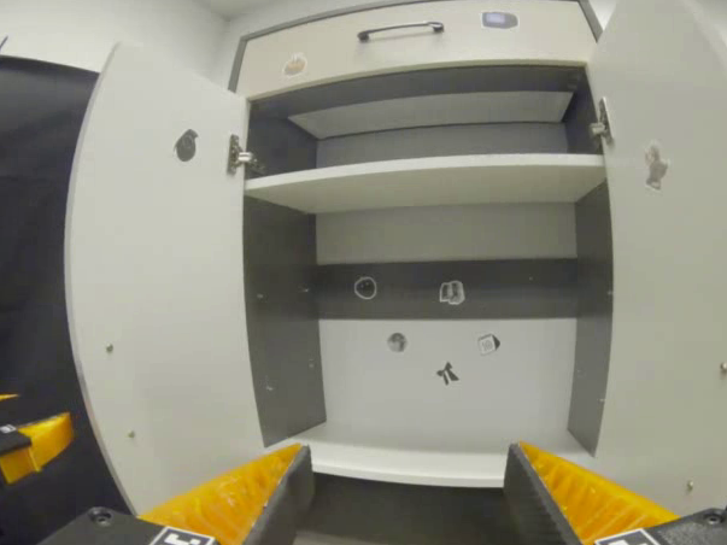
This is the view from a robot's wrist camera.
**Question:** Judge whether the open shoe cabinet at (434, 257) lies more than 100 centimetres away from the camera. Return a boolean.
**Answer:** False

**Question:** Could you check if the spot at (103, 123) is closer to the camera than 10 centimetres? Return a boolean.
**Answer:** False

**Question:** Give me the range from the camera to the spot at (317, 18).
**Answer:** 47.9 centimetres.

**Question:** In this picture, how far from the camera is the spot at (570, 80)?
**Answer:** 41.5 centimetres.

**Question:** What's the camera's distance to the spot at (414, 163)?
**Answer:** 43.7 centimetres.

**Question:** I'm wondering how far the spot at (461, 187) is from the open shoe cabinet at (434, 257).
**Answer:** 24.8 centimetres.

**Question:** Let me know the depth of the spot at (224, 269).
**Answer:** 48.4 centimetres.

